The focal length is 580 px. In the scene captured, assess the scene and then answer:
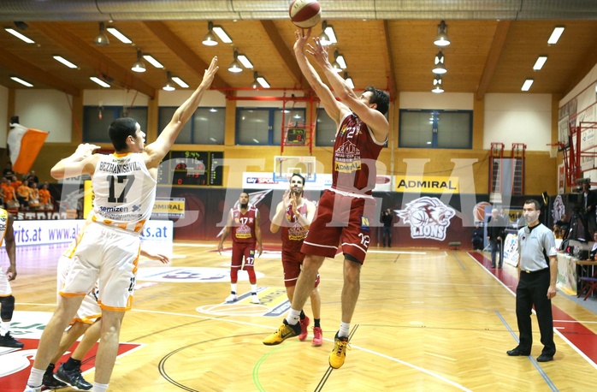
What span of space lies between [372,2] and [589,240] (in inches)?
318

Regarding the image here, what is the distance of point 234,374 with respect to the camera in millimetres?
5984

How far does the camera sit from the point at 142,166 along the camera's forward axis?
4590 mm

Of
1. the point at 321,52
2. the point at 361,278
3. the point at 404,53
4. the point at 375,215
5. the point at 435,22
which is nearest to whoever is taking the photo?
the point at 321,52

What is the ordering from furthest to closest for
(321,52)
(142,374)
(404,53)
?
(404,53) → (142,374) → (321,52)

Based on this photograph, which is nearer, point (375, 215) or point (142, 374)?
point (142, 374)

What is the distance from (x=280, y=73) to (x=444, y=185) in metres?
9.22

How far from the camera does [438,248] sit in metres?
27.0

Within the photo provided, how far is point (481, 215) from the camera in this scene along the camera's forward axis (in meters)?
26.5

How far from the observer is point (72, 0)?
15469 millimetres

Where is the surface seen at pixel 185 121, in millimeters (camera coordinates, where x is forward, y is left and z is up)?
(4938, 970, 640)

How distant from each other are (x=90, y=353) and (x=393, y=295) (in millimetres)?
7039

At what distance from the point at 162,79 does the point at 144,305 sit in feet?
66.6

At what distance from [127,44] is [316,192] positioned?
10.4 metres

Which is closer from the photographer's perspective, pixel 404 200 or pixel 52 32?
pixel 52 32

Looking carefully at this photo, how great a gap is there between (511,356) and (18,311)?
23.3ft

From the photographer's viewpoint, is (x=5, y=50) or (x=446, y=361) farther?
(x=5, y=50)

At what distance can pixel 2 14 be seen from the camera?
15.9 metres

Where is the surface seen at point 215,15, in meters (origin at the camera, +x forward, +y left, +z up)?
(15.79, 2.28, 4.93)

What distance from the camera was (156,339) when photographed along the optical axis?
7371 mm

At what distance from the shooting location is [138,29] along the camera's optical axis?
820 inches

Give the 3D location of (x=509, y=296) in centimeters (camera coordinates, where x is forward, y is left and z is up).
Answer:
(1227, -448, -214)

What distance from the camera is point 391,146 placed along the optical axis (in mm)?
27672
